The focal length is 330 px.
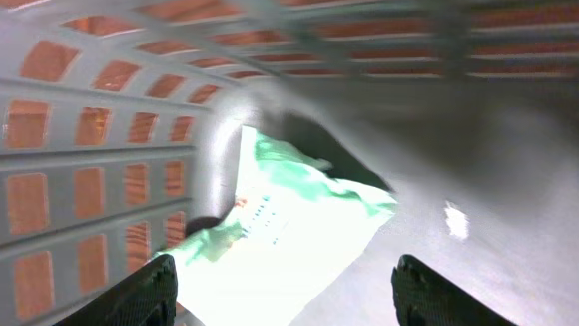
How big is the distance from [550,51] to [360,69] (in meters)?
0.06

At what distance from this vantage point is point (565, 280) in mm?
122

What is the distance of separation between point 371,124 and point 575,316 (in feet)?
0.34

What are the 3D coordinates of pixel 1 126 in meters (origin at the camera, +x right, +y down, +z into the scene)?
(-0.095, -0.012, 0.103)

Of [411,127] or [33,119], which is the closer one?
[33,119]

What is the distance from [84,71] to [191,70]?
0.04 m

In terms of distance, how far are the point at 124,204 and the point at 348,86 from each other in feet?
0.38

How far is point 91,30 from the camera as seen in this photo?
9.3 cm

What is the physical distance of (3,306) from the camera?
11.5cm

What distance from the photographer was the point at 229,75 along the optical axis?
0.479 feet

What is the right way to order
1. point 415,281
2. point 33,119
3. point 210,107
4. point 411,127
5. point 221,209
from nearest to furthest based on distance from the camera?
1. point 415,281
2. point 33,119
3. point 411,127
4. point 210,107
5. point 221,209

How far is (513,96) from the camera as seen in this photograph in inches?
4.68

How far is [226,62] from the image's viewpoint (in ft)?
0.41

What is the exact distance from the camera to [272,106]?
164mm

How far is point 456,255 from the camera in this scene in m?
0.14

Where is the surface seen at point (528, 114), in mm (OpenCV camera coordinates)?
(87, -18, 119)

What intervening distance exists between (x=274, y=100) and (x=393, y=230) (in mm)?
84

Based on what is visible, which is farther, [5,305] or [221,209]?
[221,209]

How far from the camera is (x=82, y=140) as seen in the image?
0.13 m

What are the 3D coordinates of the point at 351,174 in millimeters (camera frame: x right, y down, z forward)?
(29, 5, 153)

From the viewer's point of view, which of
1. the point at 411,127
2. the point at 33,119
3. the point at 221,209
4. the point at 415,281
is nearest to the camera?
the point at 415,281

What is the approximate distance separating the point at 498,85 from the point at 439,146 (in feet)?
0.10
